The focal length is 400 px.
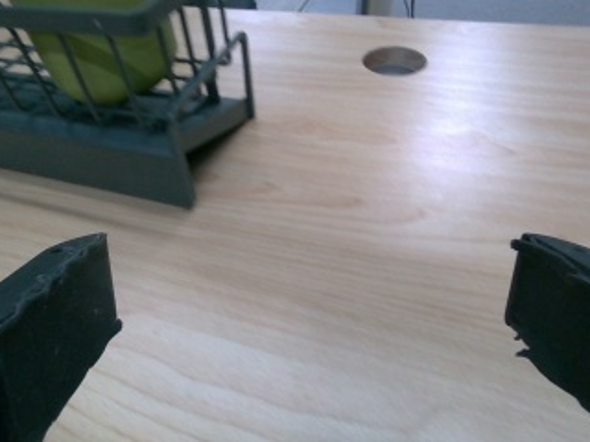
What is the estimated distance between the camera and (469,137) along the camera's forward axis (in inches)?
9.90

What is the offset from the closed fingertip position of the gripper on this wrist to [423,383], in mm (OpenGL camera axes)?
(45, -55, -41)

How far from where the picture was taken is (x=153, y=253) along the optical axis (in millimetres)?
203

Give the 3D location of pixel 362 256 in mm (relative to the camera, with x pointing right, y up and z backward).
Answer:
(32, -17, -195)

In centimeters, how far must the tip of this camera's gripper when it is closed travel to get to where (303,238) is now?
9.2

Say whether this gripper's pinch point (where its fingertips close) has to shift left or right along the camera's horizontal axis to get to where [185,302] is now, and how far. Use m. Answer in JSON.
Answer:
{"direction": "left", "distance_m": 0.054}

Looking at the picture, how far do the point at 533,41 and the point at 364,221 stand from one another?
9.58 inches

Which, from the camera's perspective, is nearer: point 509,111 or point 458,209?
point 458,209

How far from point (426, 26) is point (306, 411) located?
0.344 m

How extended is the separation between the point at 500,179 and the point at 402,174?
52 millimetres

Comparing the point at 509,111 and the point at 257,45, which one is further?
the point at 257,45

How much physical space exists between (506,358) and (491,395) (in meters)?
0.017

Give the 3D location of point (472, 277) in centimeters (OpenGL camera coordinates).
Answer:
(8.0, -2.5, -18.4)

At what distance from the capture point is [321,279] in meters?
0.188

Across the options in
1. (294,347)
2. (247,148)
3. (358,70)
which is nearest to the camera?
(294,347)

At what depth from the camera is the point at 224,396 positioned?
154 millimetres

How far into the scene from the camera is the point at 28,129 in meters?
0.215

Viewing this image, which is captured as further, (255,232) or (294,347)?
(255,232)

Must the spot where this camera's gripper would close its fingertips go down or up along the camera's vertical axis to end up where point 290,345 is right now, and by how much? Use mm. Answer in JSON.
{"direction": "down", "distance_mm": 45}

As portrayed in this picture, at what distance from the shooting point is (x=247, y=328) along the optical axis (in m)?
0.172

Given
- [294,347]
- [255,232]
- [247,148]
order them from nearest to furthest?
[294,347] < [255,232] < [247,148]

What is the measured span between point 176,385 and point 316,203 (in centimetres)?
11.5

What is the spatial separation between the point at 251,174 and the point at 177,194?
47 millimetres

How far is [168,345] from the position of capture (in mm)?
169

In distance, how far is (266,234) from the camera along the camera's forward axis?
207mm

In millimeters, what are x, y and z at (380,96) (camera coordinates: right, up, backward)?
(61, 89, -289)

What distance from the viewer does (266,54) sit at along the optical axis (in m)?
0.344
